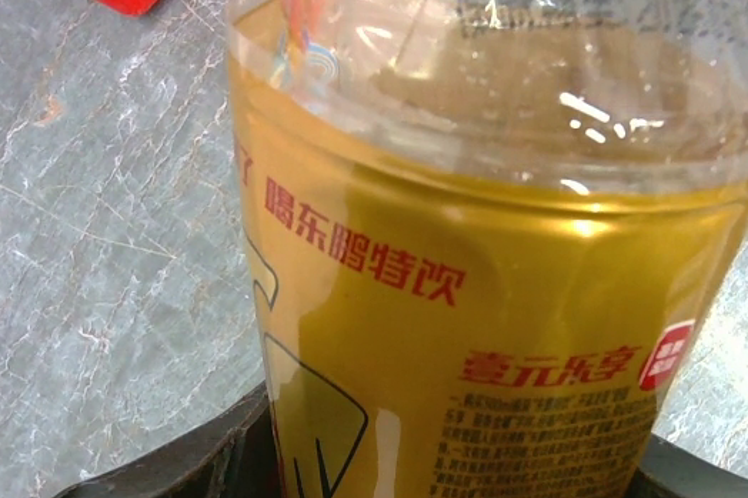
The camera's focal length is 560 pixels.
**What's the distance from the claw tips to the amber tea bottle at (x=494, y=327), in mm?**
The Euclidean distance from the gripper fingertips to the amber tea bottle at (x=494, y=327) is 91mm.

